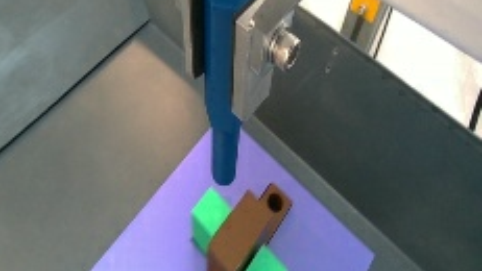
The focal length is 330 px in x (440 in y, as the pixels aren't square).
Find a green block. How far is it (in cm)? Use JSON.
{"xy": [209, 217], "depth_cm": 32.9}
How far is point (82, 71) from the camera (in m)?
0.542
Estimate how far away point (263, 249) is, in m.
0.317
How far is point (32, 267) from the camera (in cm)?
41.4
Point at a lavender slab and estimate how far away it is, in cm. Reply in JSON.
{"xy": [159, 255], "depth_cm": 36.8}
